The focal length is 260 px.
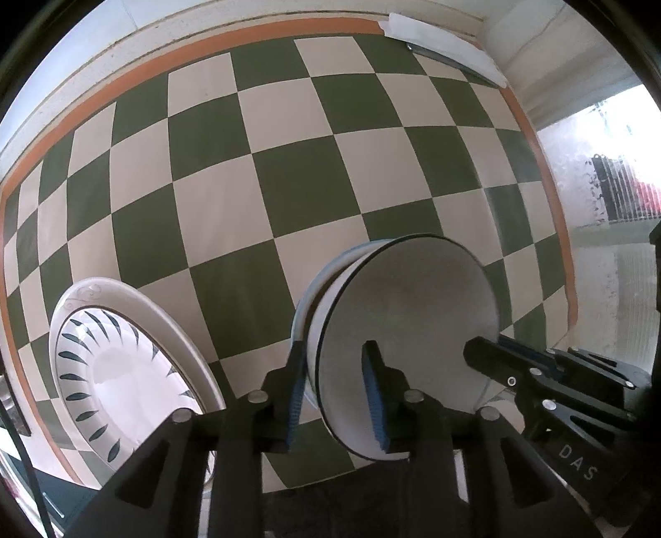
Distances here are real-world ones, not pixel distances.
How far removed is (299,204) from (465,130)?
0.689ft

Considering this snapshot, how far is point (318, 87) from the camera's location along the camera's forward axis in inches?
7.99

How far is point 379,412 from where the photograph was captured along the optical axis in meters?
0.073

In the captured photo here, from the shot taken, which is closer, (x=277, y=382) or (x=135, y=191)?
(x=277, y=382)

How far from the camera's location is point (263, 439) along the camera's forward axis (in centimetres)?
6.2

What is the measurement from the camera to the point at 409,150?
215mm

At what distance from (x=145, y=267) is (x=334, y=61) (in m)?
0.273

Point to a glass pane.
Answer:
(600,186)

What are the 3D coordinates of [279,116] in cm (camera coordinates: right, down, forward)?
(-4.5, -13.7, 19.6)

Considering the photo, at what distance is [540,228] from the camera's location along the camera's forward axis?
0.808ft

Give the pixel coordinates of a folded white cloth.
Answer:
[438,44]

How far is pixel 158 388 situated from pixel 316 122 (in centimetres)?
25.6

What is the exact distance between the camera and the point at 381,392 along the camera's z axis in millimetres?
78

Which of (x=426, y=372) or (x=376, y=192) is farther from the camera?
(x=376, y=192)

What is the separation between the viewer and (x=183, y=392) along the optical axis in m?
0.143

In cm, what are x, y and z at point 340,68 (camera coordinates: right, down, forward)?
(1.0, -21.3, 20.8)

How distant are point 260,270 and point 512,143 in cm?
34.4

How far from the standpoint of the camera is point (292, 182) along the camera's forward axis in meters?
0.195

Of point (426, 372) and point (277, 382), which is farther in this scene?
point (426, 372)
